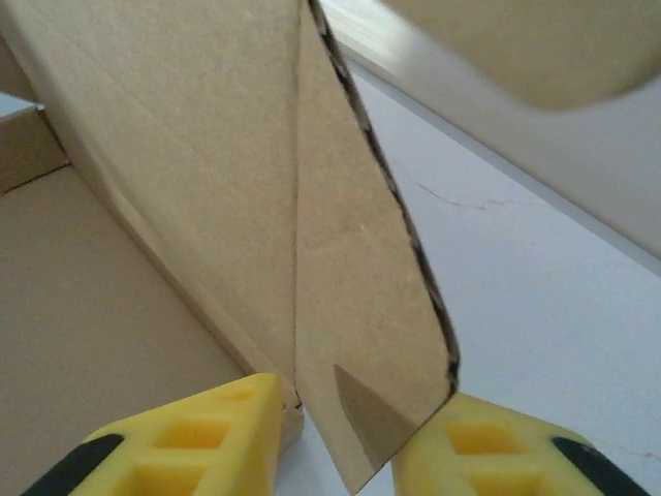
Prompt: So how far away from us is the spot at pixel (177,474) in this picture? Report lengths in cm. Return JSON.
Response: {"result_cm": 5.9}

Prompt: So how far away from us is the spot at pixel (614,269) in this picture? Report lengths in cm. Return JSON.
Response: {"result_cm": 28.2}

Prompt: So how far away from us is the spot at pixel (616,395) in this picture? Report lengths in cm. Return JSON.
Response: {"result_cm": 22.8}

Prompt: So how far away from us is the spot at pixel (635,141) in this picture? Report lengths in cm. Return JSON.
Response: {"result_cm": 28.0}

